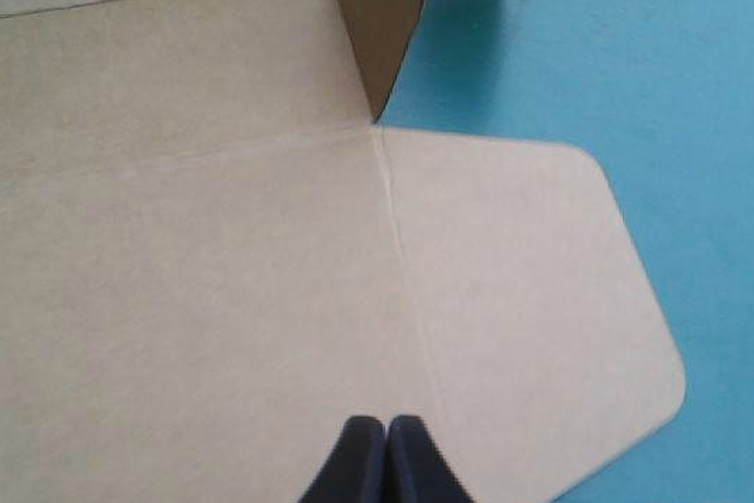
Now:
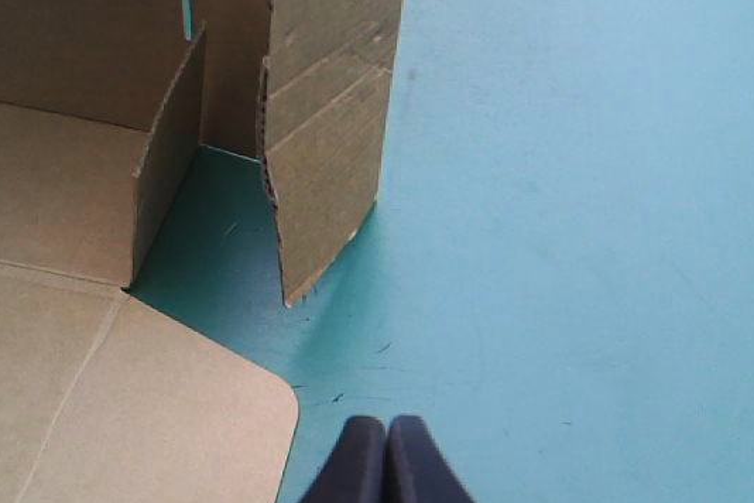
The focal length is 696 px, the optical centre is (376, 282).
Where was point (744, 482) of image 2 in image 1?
out of view
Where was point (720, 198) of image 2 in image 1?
out of view
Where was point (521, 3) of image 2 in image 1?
out of view
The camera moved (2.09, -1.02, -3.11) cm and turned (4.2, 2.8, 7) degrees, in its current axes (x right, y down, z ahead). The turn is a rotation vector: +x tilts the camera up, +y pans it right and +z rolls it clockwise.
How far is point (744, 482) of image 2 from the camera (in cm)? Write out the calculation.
In image 1: out of view, so can't triangulate
Depth by eye: about 30.0 cm
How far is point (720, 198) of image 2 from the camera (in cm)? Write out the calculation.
In image 1: out of view, so can't triangulate
Depth by eye: about 38.3 cm
